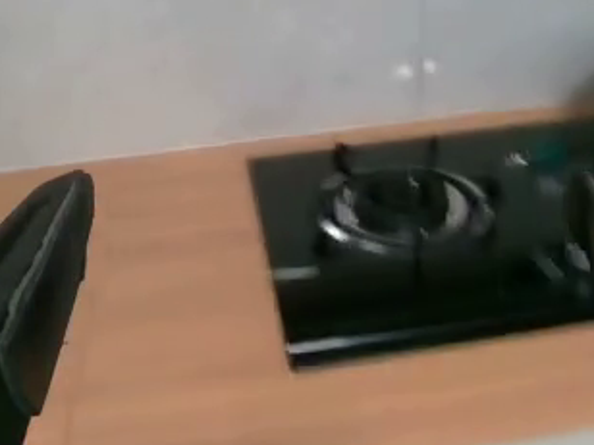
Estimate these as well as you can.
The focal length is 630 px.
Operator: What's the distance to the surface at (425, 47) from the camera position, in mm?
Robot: 951 mm
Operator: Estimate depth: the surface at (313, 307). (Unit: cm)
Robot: 64 cm
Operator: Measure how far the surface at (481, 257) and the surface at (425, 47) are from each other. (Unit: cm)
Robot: 40 cm
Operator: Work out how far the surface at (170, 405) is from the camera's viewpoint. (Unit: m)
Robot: 0.54 m
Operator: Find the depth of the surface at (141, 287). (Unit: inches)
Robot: 27 in
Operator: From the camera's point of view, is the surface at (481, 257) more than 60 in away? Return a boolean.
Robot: false
